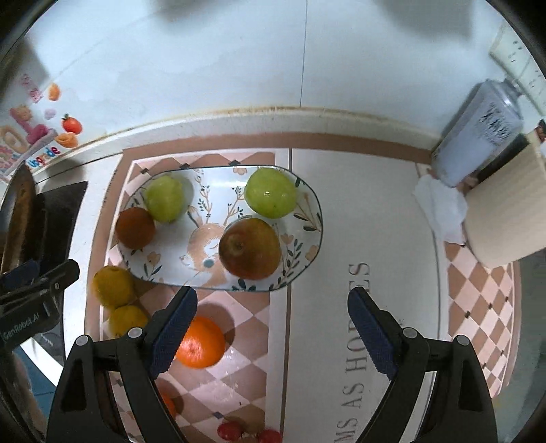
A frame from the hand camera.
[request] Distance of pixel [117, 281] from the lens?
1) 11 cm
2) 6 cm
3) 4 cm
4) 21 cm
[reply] 4)
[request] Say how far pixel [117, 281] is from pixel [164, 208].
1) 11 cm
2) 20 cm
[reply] 1)
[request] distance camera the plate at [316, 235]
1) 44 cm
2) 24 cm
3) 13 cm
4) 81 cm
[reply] 2)
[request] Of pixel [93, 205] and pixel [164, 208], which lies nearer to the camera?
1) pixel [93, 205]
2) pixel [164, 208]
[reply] 2)
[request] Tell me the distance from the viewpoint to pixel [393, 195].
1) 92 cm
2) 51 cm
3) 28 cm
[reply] 3)
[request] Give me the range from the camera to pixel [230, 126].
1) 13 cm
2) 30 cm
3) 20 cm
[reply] 2)
